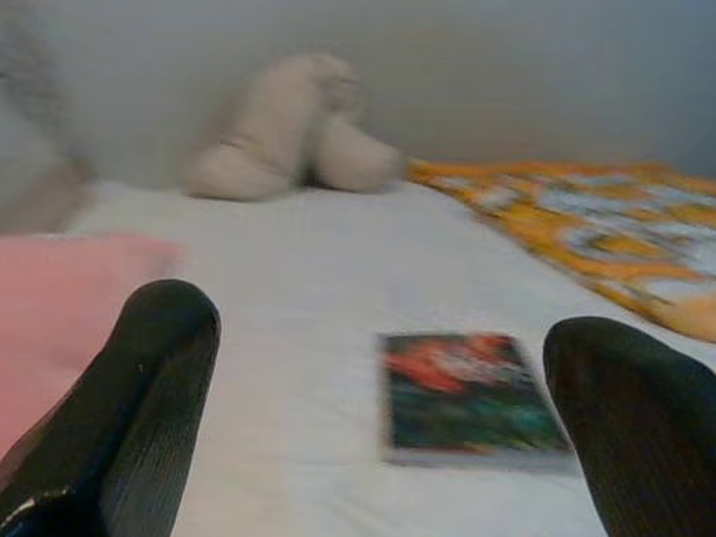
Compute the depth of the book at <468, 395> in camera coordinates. 459 millimeters.
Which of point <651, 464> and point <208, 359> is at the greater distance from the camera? Point <208, 359>.
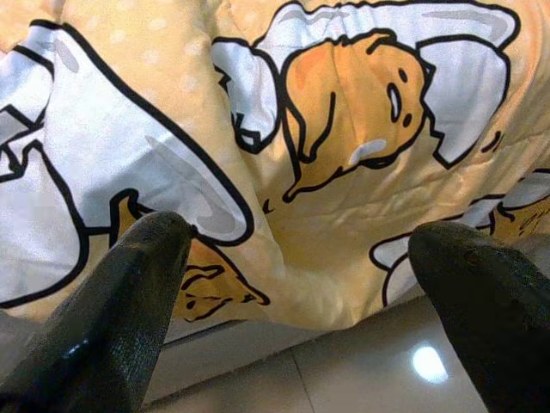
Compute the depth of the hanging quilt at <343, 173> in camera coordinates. 275 millimeters.
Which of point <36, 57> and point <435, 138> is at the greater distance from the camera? Point <435, 138>.
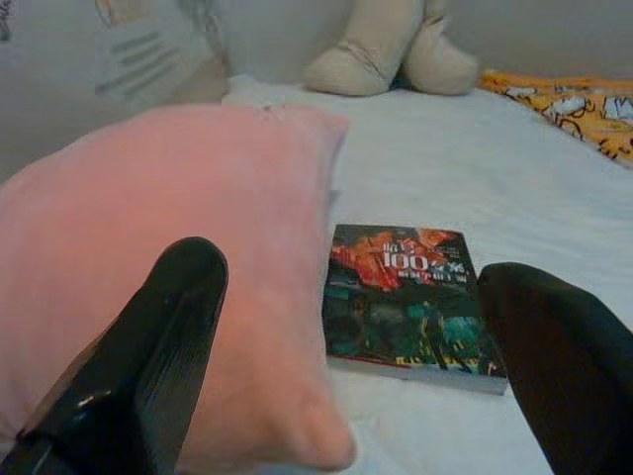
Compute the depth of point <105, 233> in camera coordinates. 199 millimeters.
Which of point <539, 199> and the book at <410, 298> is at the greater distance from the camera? Point <539, 199>.
